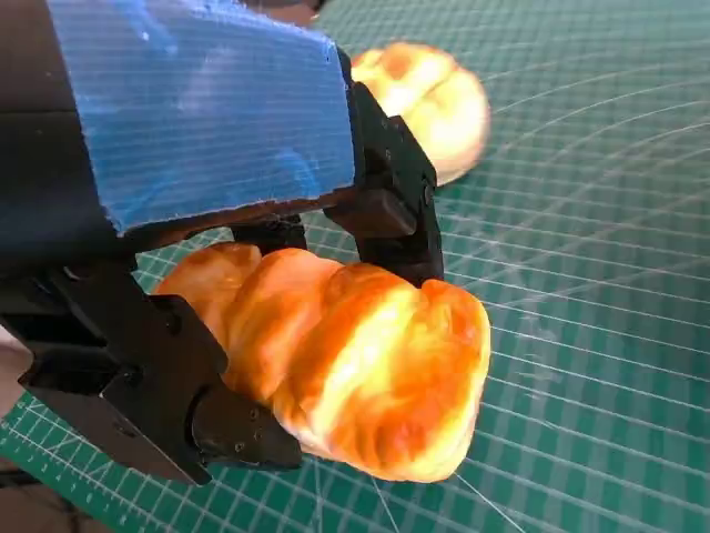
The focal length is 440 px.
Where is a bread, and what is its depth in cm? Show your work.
Pixel: (415, 82)
Edge pixels: (389, 46), (479, 157)
Span in pixels = √((479 − 389)² + (157 − 46)²) = 143 px
True span ≈ 6.7 cm
Depth = focal length × true span ÷ span in pixels = 440 × 6.7 ÷ 143 = 20.6 cm
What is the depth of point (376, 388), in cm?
10.7
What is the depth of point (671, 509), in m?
0.120
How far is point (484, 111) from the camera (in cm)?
19.5
